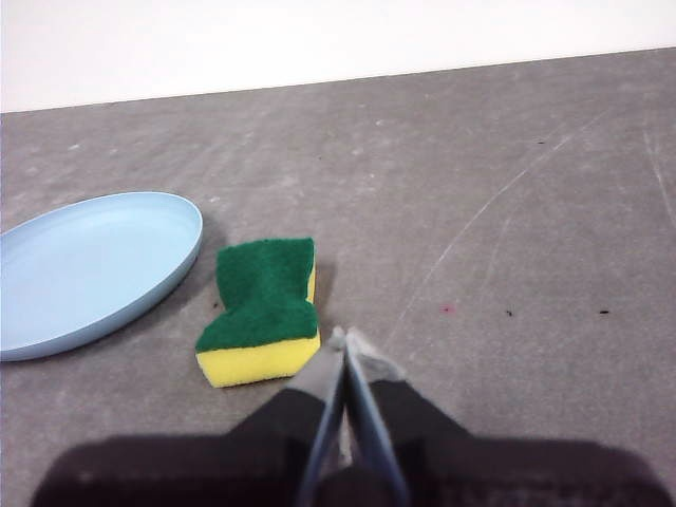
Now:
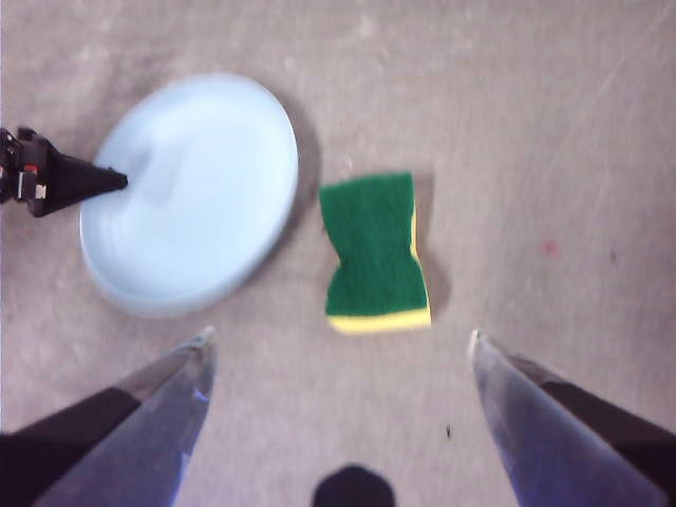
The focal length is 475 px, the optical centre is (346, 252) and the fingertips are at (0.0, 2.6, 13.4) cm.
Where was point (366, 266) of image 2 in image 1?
[254, 301]
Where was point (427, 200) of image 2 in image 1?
[328, 279]
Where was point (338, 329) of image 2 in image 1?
[210, 372]
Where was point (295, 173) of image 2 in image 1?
[193, 251]
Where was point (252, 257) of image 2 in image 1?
[120, 312]
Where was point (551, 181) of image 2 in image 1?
[445, 263]
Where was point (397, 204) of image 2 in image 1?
[296, 257]
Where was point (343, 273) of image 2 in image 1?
[227, 314]
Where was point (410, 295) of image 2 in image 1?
[298, 321]
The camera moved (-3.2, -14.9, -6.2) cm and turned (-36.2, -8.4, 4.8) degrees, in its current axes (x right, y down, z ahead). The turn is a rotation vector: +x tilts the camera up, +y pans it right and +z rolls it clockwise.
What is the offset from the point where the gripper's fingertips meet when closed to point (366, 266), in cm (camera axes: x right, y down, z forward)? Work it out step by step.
Same point in image 1: (254, 301)
Lens distortion: small
Corrected for the turn = (254, 301) rotated by (36.2, 8.4, -4.8) degrees = (310, -18)
Shift in y = -18 - 266 = -284 px
Pixels from centre = -18 - 252 = -270 px
Depth = (focal length * move down - pixels from centre * move ahead) / shift = (475 * (-14.9) - (-270) * (-6.2)) / (-284) = (-7077.5 - 1674) / (-284) = -8751.5 / (-284) = 30.8 cm
Right of the camera = (x - centre x) * depth / focal length = (366 - 346) * 30.8 / 475 = 1.3 cm
Down from the camera = (y - centre y) * depth / focal length = (266 - 252) * 30.8 / 475 = 0.9 cm
From the fingertips = (right, down, depth) - fingertips = (1.3, 0.9, 30.8) - (0.0, 2.6, 13.4) = (1.3, -1.7, 17.4) cm
Between the fingers? no
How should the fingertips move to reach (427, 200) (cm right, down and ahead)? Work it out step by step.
Same point in image 1: (328, 279)
Lens distortion: small
Corrected for the turn = (328, 279) rotated by (36.2, 8.4, -4.8) degrees = (392, -59)
Shift in y = -59 - 200 = -259 px
Pixels from centre = -59 - 252 = -311 px
Depth = (focal length * move down - pixels from centre * move ahead) / shift = (475 * (-14.9) - (-311) * (-6.2)) / (-259) = (-7077.5 - 1928.2) / (-259) = -9005.7 / (-259) = 34.8 cm
Right of the camera = (x - centre x) * depth / focal length = (427 - 346) * 34.8 / 475 = 5.9 cm
Down from the camera = (y - centre y) * depth / focal length = (200 - 252) * 34.8 / 475 = -3.8 cm
From the fingertips = (right, down, depth) - fingertips = (5.9, -3.8, 34.8) - (0.0, 2.6, 13.4) = (5.9, -6.4, 21.4) cm
Between the fingers? no
